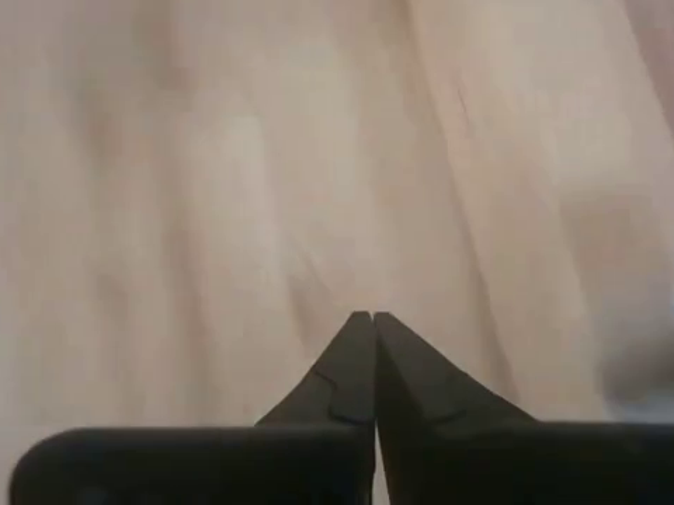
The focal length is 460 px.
Looking through the camera, the surface at <132, 359> is about twenty-one centimetres away.
Looking through the camera, the surface at <93, 171> is about twenty-two centimetres away.
Looking through the camera, the surface at <459, 236> is about twenty-two centimetres away.
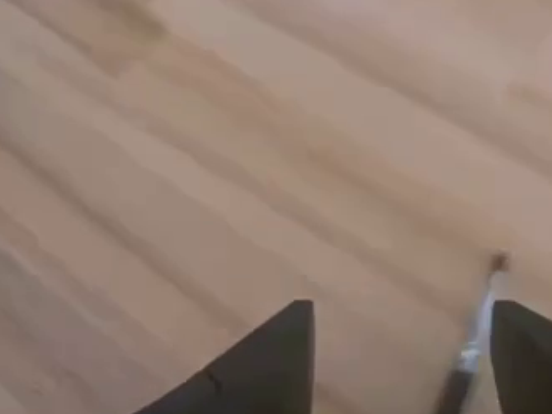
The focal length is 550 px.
Looking through the camera, the surface at <24, 99> is about nineteen centimetres away.
Looking through the camera, the surface at <141, 223> is about seventeen centimetres away.
Looking through the camera, the surface at <182, 263> is about sixteen centimetres away.
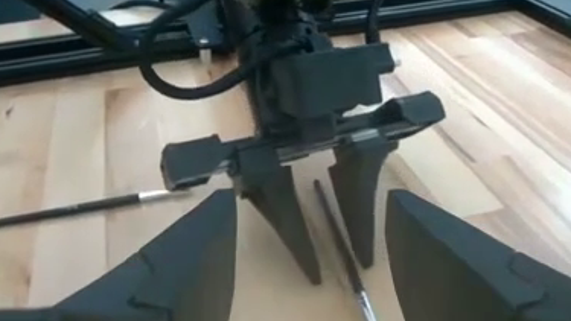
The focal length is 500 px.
Looking through the camera, the surface at <203, 189> is about thirty-seven centimetres away.
Looking through the camera, the surface at <78, 46> is about fifty-three centimetres away.
Looking through the camera, the surface at <451, 238> is about eight centimetres away.
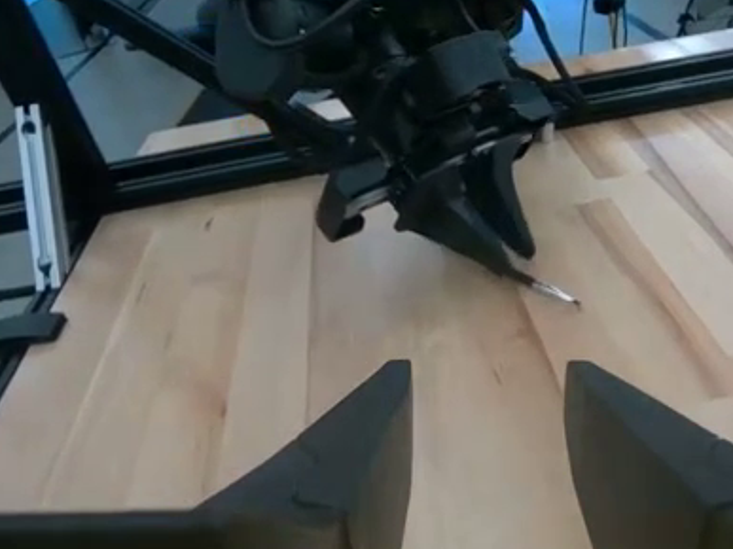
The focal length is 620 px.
Looking through the camera, the surface at <116, 254> is about fifty-two centimetres away.
Looking through the camera, the surface at <637, 209> is about forty-three centimetres away.
Looking through the camera, the surface at <88, 504> is about thirty-two centimetres away.
